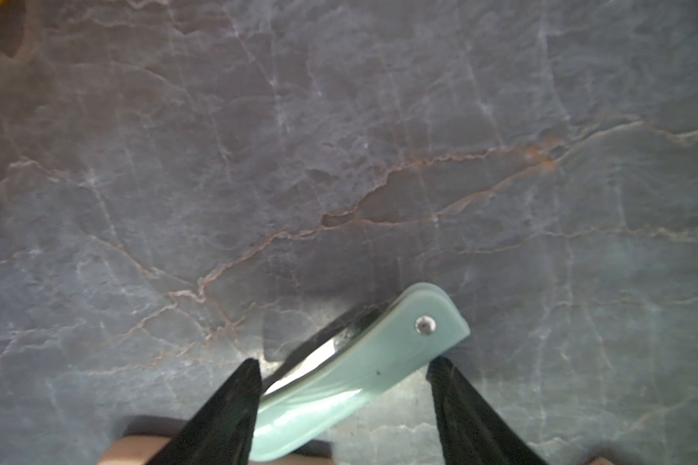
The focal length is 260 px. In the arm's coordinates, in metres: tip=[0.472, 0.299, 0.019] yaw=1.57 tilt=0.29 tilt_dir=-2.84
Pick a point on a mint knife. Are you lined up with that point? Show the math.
Mint knife: at (371, 350)
Where the gripper would land: (343, 376)
Error right in the picture ≈ 0.010 m
Error up in the picture ≈ 0.013 m
Picture right, in the arm's axes = (cos(yaw), sin(yaw)) = (cos(1.57), sin(1.57)) = (0.001, 1.000)
Picture up, in the arm's axes = (-sin(yaw), cos(yaw)) = (-1.000, 0.001)
Move = error right * picture right + error up * picture up = 0.010 * (0.001, 1.000) + 0.013 * (-1.000, 0.001) = (-0.013, 0.010) m
New position = tip + move = (0.472, 0.299) + (-0.013, 0.010) = (0.459, 0.309) m
Distance to move = sqrt((-0.013)^2 + 0.010^2) = 0.016 m
Lined up (within 0.02 m)? 0.016 < 0.02, so yes
